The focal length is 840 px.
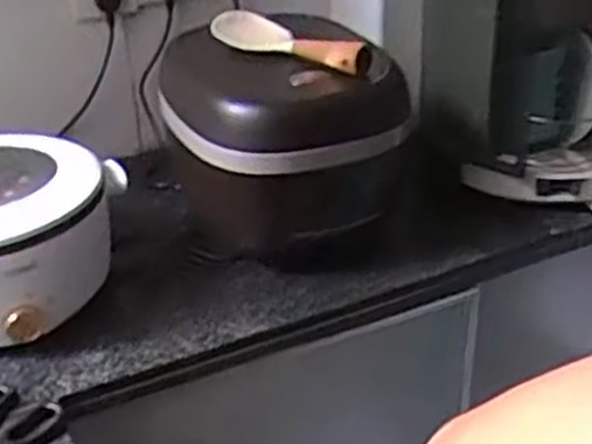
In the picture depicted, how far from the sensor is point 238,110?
91.7 cm

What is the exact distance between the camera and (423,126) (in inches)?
45.52

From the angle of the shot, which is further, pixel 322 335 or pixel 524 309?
pixel 524 309

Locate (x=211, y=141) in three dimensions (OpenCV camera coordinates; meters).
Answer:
(-0.094, -0.089, 0.934)

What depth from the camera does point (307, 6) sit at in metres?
1.426

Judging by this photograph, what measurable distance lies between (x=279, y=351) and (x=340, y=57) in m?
0.331

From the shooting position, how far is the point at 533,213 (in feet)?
3.584

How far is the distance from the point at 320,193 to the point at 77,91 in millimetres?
630

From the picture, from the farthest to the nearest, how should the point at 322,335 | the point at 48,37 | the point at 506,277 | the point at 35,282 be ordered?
the point at 48,37 → the point at 506,277 → the point at 322,335 → the point at 35,282

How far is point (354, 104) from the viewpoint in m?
0.948

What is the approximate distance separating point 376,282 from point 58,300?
0.351 m

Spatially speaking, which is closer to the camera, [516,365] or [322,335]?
[322,335]

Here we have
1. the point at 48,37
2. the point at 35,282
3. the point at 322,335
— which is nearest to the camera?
the point at 35,282

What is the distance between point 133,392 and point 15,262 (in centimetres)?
17.7

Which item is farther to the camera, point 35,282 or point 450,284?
point 450,284

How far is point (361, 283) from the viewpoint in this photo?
959 mm

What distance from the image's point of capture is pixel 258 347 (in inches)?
35.26

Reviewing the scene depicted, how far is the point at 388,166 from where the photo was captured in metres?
0.959

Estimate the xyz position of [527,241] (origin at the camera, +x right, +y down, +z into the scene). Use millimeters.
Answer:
(286, 24, 1047)

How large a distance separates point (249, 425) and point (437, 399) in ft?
0.817

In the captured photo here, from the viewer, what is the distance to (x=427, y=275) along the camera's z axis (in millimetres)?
975

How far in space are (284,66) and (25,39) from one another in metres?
0.578

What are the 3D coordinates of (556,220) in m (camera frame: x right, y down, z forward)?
(0.331, -0.002, 1.076)
